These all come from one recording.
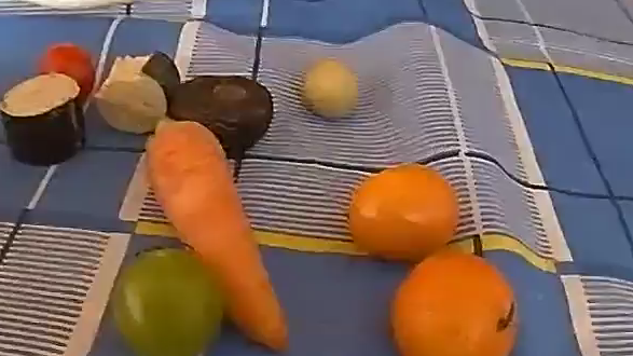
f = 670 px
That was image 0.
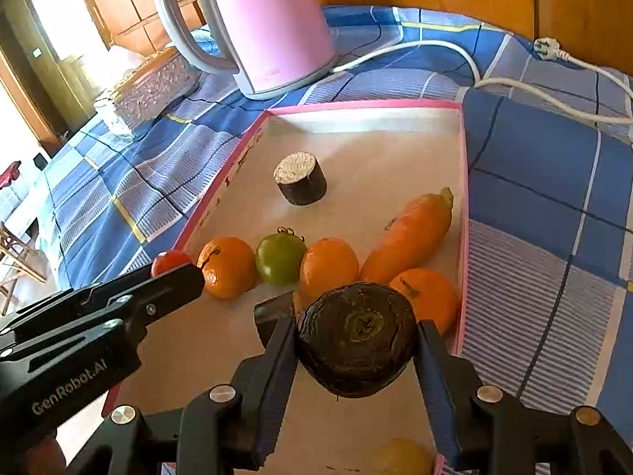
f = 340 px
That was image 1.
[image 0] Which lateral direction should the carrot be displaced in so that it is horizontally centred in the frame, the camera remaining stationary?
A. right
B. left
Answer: A. right
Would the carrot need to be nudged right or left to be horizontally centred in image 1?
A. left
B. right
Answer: A. left
